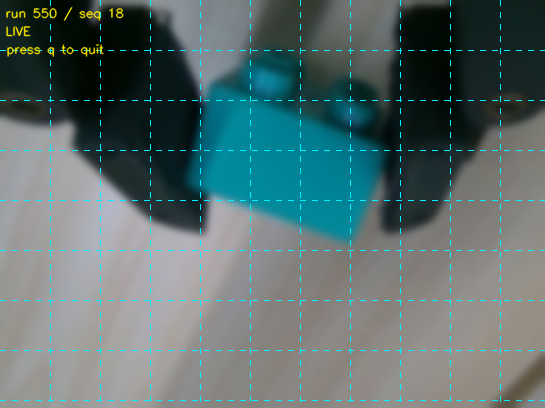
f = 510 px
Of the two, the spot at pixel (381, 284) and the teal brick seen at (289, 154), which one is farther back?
the spot at pixel (381, 284)
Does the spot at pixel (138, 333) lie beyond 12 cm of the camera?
yes
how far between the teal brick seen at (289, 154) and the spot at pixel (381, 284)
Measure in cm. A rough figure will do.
about 7 cm
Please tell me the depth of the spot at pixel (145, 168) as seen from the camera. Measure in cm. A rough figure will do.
about 8 cm
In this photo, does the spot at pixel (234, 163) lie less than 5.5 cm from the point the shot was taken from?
no
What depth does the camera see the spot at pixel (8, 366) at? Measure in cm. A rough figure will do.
about 18 cm
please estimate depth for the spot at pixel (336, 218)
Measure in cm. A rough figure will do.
about 9 cm
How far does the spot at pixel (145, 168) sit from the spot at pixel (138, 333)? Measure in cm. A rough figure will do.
about 10 cm
